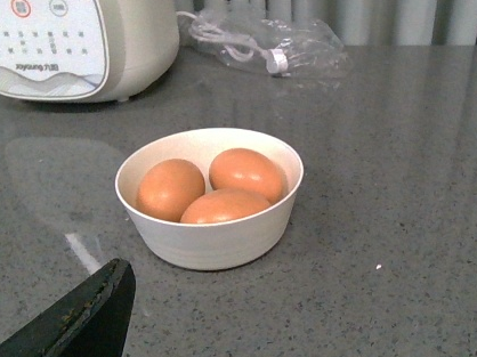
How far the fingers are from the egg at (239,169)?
About 20.3 centimetres

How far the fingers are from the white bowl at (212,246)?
About 16.0 centimetres

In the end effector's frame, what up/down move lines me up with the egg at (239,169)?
Down 8.0 centimetres

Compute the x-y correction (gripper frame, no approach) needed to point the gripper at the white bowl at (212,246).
Left 4.2 centimetres, then down 9.4 centimetres

